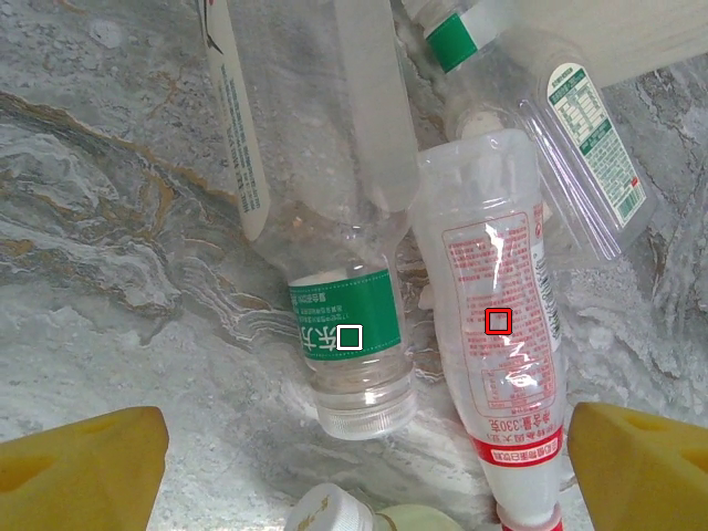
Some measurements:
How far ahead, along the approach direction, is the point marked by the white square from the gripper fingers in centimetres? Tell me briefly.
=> Still 5.4 cm.
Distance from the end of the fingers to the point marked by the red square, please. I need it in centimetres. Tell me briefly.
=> The gap is 9.7 cm.
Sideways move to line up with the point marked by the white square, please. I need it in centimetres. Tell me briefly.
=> Something like 0.5 cm to the left.
